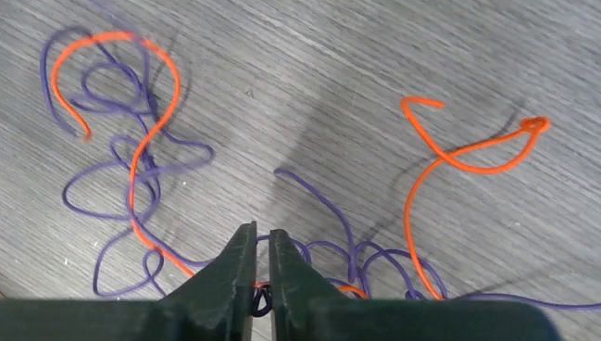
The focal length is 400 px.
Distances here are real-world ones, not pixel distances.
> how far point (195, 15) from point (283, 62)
Straight line: 42 millimeters.
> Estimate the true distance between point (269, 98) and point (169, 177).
Approximately 60 millimeters.
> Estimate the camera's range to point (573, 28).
Somewhere near 147 millimeters.
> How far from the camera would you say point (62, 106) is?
Looks like 182 millimeters.
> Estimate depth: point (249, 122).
Approximately 171 millimeters.
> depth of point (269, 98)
Estimated at 168 millimeters.
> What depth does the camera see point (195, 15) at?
165 millimeters from the camera.
